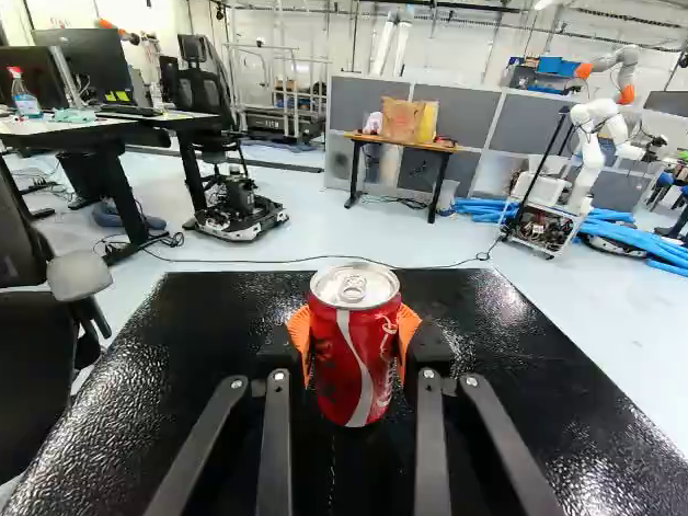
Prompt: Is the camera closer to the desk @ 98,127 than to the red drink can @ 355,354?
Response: No.

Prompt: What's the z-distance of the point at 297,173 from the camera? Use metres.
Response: Estimated at 3.854 metres.

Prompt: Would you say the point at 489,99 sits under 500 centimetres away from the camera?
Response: Yes.

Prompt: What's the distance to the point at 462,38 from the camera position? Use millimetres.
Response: It's about 5682 millimetres away.

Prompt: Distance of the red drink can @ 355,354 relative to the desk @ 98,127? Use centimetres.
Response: ~186.6 centimetres

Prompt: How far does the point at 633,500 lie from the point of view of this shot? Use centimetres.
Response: I'd estimate 15.0 centimetres.

